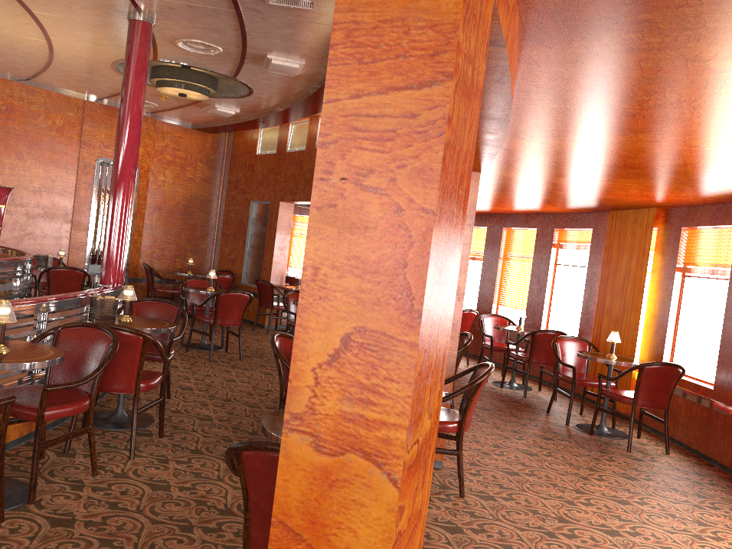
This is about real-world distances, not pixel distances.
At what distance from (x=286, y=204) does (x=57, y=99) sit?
144 inches

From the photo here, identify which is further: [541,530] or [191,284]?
[191,284]

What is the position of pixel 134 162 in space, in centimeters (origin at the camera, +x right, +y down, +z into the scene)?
(-202, -97, 591)

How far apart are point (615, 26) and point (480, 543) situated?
2.55 meters

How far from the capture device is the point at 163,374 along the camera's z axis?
179 inches

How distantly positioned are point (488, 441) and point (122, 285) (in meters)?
3.43

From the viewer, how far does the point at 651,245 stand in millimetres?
7274

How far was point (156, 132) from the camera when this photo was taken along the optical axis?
11.2 meters

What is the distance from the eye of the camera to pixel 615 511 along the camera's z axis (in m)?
4.27

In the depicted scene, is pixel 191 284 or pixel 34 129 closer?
pixel 191 284

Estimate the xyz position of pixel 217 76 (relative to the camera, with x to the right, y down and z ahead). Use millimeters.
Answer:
(-1915, -2540, 8736)

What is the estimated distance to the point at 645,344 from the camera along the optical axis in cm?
704

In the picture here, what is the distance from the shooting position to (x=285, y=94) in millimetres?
8292

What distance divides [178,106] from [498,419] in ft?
21.6

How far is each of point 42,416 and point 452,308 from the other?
99.2 inches

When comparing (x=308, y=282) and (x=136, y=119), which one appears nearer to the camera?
(x=308, y=282)

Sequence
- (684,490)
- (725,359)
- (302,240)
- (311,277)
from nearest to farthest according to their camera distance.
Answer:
1. (311,277)
2. (684,490)
3. (725,359)
4. (302,240)

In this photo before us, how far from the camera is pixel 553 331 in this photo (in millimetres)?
7659

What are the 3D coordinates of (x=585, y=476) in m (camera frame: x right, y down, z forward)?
(1.59, 1.47, 4.93)

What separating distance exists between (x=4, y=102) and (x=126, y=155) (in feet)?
15.4

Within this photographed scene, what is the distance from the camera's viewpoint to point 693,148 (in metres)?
3.93

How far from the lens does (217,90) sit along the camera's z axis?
8.92 m

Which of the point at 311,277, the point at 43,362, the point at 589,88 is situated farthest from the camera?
the point at 43,362
